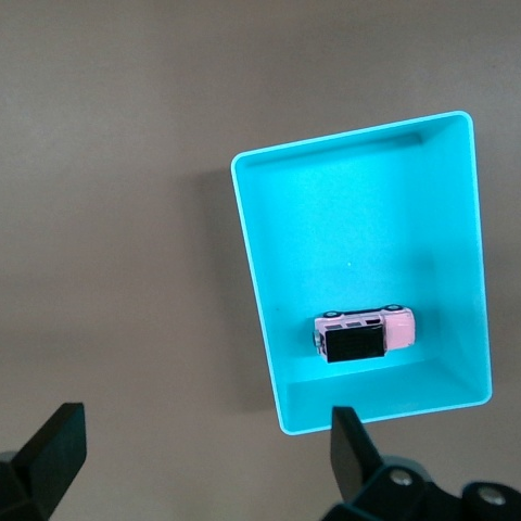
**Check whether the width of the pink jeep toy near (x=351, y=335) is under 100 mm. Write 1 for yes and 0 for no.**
1

